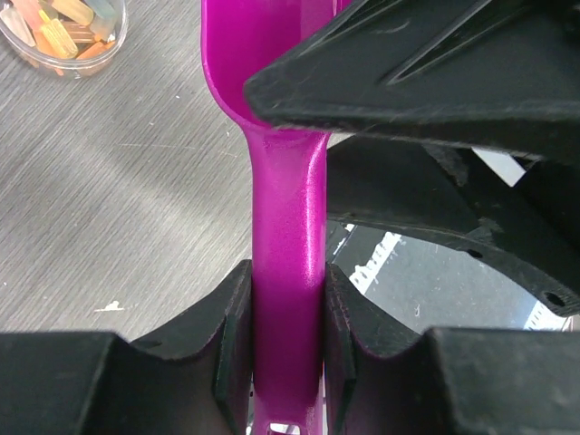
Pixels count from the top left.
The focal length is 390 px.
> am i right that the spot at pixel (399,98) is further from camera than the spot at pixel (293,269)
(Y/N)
N
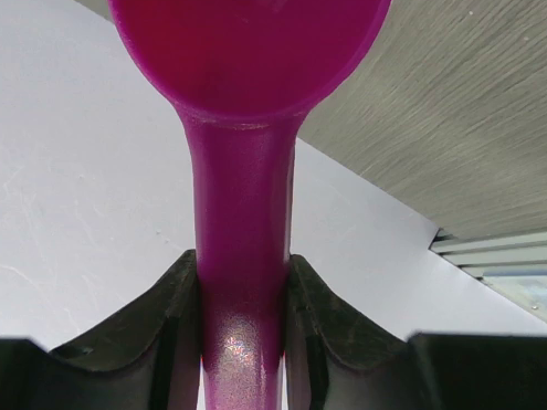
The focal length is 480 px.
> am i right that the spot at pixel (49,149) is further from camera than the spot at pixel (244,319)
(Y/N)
Y
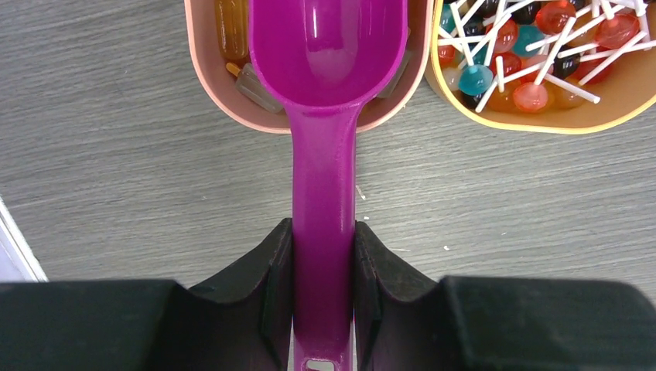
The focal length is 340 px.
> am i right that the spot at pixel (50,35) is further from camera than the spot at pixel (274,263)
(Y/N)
Y
